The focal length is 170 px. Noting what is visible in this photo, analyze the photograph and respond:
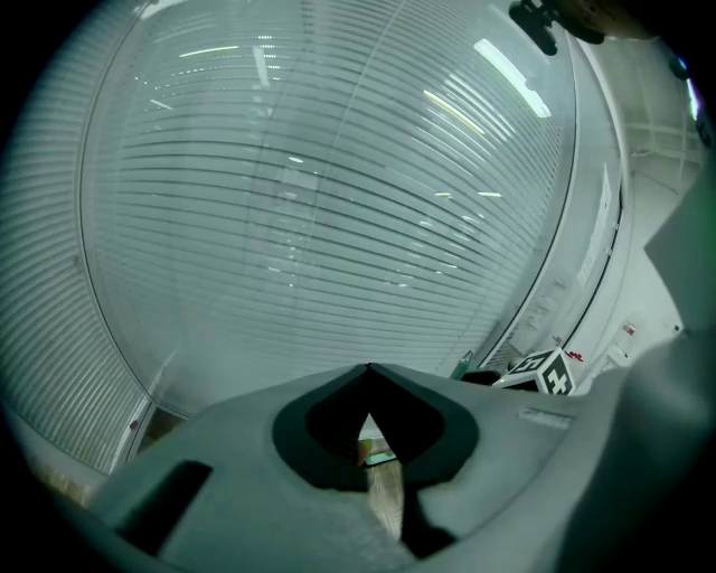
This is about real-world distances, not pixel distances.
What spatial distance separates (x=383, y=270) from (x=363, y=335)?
0.509 feet

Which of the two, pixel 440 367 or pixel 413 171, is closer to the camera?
pixel 413 171

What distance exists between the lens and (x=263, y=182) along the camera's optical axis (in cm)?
20.6

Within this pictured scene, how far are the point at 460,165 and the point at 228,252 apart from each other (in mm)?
438

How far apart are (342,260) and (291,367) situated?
11.58 inches

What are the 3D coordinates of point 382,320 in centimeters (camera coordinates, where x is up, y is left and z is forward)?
(-8.0, -3.8, 35.7)

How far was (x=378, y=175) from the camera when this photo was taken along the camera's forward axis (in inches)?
9.33

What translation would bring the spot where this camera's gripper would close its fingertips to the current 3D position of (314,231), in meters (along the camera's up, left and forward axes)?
(0.137, 0.086, 0.144)

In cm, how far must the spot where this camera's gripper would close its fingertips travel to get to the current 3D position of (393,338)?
29.5

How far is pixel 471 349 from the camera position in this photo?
50.7cm

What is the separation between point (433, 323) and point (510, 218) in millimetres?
331

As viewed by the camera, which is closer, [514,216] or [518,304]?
[514,216]

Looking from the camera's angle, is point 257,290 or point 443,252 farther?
point 443,252

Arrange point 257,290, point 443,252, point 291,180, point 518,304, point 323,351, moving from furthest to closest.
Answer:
1. point 518,304
2. point 323,351
3. point 443,252
4. point 257,290
5. point 291,180

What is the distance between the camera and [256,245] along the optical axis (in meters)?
0.242

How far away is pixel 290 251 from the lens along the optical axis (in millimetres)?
258

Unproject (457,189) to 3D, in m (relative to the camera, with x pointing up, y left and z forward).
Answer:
(0.177, -0.174, 0.270)

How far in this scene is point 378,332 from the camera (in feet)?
1.215

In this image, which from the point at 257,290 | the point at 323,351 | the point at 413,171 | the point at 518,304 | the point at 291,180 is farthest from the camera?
the point at 518,304

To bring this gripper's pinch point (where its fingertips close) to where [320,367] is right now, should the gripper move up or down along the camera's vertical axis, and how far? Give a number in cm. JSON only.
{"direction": "down", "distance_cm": 15.5}

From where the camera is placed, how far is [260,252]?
24.7 centimetres

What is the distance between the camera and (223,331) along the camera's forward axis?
28.8 centimetres

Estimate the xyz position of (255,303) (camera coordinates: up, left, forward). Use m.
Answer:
(-0.038, 0.203, 0.281)

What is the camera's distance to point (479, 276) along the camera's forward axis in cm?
37.1

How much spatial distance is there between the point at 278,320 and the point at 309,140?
1.035 feet

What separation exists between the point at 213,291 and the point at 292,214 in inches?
8.30

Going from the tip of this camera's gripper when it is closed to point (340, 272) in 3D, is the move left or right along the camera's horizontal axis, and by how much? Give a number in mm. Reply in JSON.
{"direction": "left", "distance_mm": 50}
